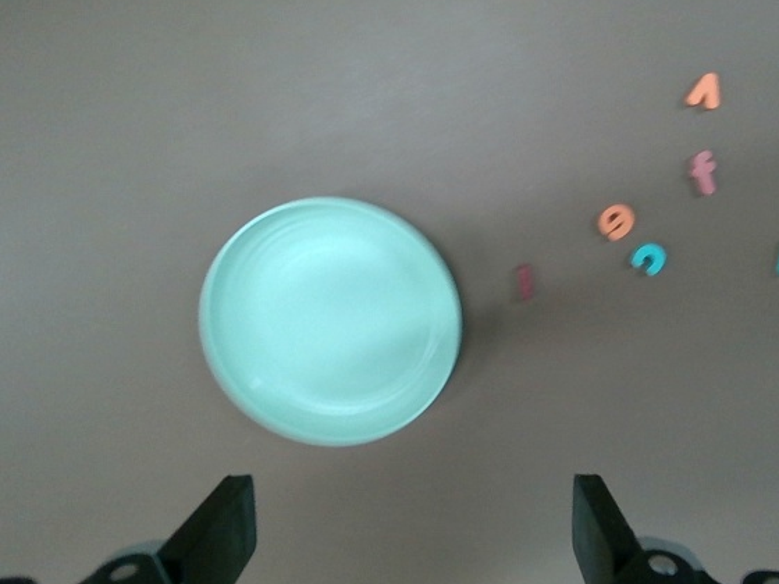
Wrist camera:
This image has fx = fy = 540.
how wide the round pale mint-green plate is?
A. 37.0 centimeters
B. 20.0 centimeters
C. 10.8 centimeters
B
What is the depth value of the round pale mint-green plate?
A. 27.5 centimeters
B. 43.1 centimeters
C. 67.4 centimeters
B
